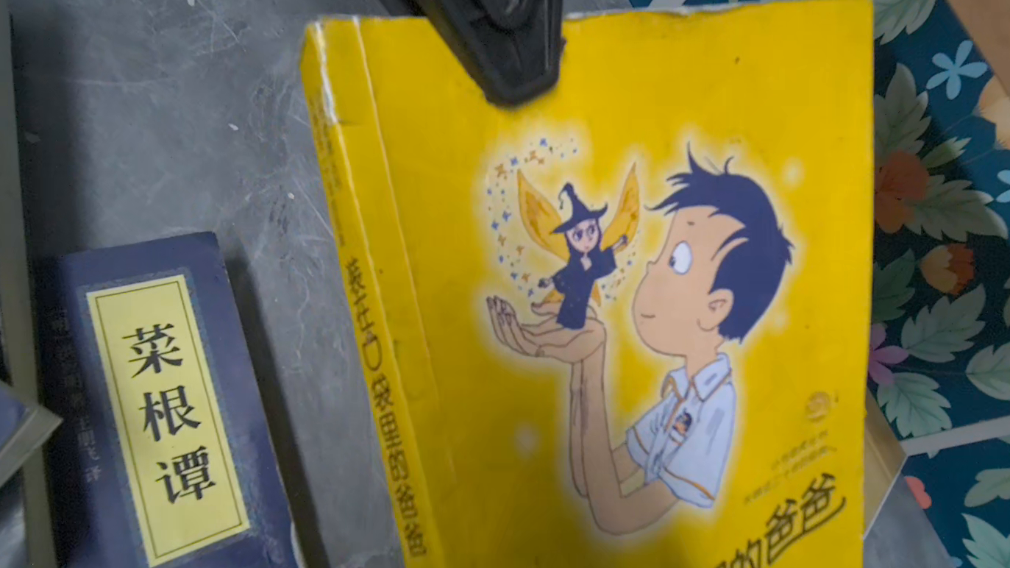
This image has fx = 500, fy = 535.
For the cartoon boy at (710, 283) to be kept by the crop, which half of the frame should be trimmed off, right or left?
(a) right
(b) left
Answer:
b
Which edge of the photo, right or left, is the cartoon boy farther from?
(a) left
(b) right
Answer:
a
